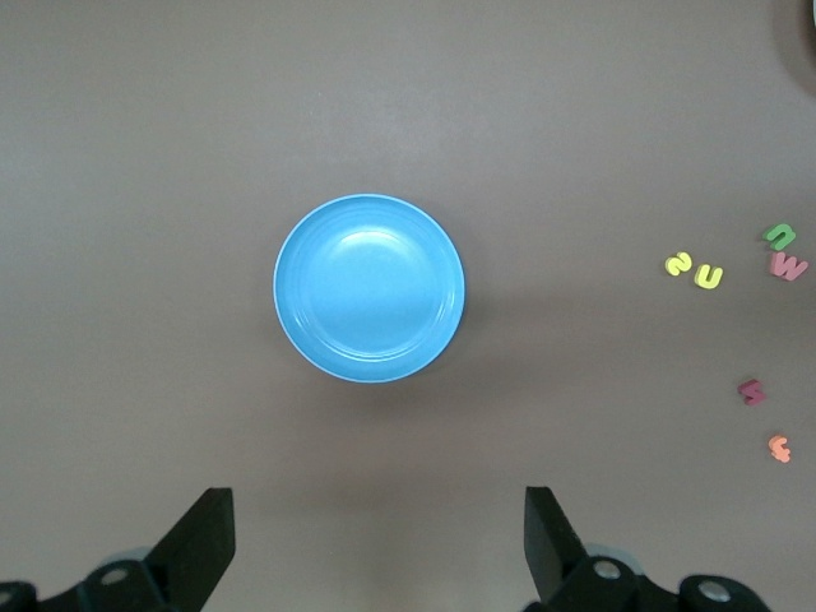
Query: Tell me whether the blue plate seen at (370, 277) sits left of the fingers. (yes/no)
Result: yes
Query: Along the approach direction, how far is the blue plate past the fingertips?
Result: 36.6 centimeters
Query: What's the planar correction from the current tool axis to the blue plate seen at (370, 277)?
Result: left 3.4 centimeters / up 6.7 centimeters
